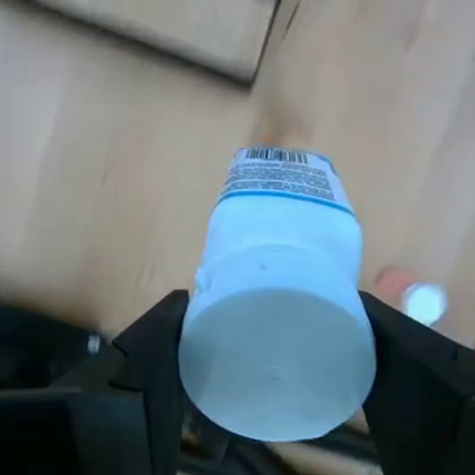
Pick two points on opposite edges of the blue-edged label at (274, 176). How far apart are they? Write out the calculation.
Actual size ≈ 3.3 cm
Edges: (230, 172), (341, 183)
Size in the image = sqrt((341 - 230)^2 + (183 - 172)^2) = 112 px
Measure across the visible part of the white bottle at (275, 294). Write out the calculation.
Actual size ≈ 3.2 cm
Edges: (193, 294), (358, 294)
Size in the image = 358 - 193 = 165 px
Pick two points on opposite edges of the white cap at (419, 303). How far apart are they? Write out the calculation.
Actual size ≈ 2.9 cm
Edges: (403, 302), (446, 306)
Size in the image = sqrt((446 - 403)^2 + (306 - 302)^2) = 43 px
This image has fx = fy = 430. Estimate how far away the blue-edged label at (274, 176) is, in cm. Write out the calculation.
Distance = focal length * actual size / size in the image = 430 * 3.3 / 112 = 12.7 cm
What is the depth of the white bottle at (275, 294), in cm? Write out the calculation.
Distance = focal length * actual size / size in the image = 430 * 3.2 / 165 = 8.3 cm
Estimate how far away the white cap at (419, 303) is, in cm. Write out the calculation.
Distance = focal length * actual size / size in the image = 430 * 2.9 / 43 = 29.0 cm
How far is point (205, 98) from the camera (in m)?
0.318
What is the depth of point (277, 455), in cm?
35.1
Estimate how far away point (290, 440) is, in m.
0.086
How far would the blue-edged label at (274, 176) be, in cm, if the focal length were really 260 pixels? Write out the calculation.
Distance = focal length * actual size / size in the image = 260 * 3.3 / 112 = 7.7 cm
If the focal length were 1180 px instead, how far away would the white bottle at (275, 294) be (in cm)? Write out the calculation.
Distance = focal length * actual size / size in the image = 1180 * 3.2 / 165 = 22.9 cm
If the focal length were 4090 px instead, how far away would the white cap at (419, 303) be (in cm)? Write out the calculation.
Distance = focal length * actual size / size in the image = 4090 * 2.9 / 43 = 275.8 cm
